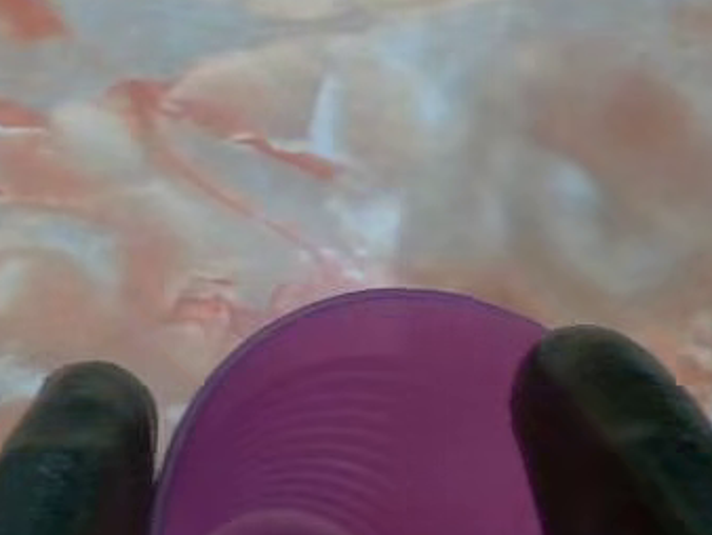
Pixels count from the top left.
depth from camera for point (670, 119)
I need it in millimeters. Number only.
296
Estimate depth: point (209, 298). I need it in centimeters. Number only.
21.4
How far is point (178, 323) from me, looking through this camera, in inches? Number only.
8.2
